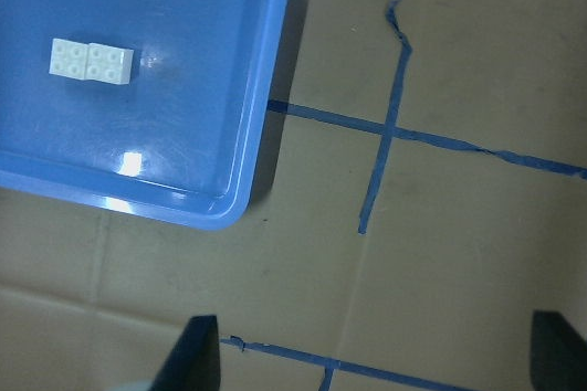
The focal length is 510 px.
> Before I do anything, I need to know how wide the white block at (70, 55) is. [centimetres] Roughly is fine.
Approximately 3 centimetres
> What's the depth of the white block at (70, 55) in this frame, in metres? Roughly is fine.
Approximately 0.46 metres
